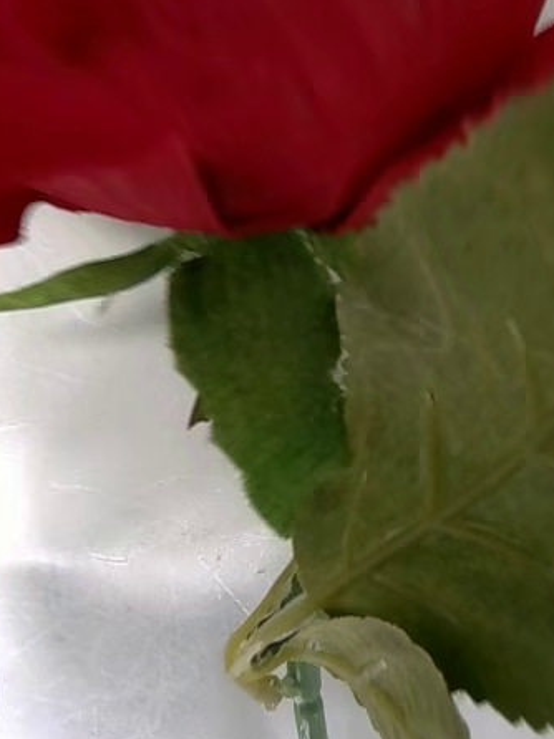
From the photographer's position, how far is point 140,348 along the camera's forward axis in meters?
0.107

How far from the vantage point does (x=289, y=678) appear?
121 mm

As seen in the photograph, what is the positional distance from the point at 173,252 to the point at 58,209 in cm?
1.8

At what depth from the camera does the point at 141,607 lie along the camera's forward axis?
0.426ft

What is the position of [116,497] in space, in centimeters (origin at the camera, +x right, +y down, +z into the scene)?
(-2.9, 2.3, 11.9)

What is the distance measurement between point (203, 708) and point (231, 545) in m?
0.043

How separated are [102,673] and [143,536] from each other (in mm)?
36

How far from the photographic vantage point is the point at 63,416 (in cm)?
11.2

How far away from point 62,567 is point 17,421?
0.032 metres

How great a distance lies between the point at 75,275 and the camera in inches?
3.98

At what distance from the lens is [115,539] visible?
4.85 inches

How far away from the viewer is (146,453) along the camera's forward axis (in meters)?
0.115

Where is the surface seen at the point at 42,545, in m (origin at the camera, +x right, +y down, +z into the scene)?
(-0.044, 0.033, 0.124)

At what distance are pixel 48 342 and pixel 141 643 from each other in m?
0.066

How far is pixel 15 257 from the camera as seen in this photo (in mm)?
100

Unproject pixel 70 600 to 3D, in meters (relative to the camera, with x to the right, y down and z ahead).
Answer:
(-0.040, 0.044, 0.130)

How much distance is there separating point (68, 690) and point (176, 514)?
0.167 feet

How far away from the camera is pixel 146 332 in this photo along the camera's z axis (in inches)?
4.15
